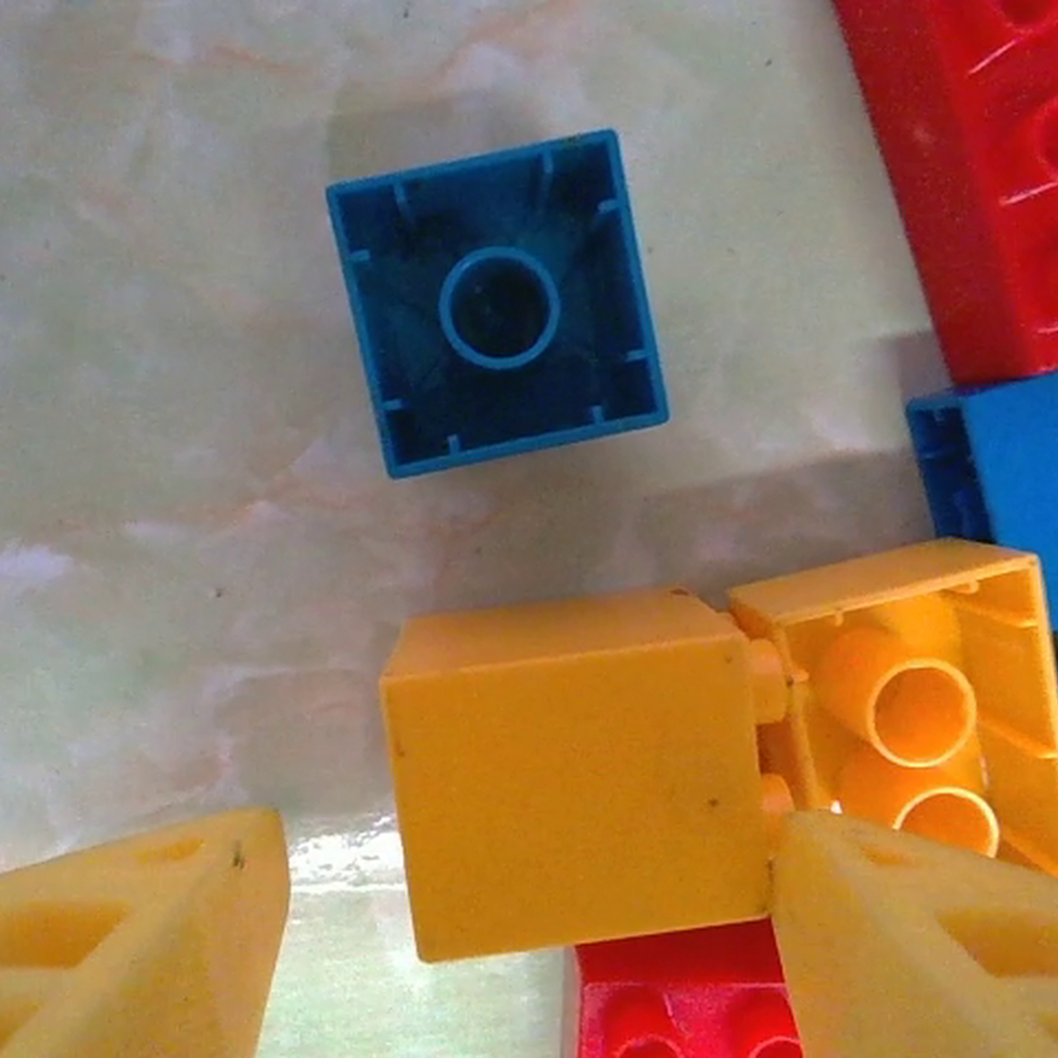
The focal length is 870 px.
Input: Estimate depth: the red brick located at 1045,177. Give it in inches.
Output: 3.7 inches
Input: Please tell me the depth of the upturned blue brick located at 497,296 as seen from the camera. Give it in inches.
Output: 4.2 inches
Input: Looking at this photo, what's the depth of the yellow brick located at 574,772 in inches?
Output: 3.5 inches
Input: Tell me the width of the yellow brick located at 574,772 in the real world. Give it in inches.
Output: 1.5 inches
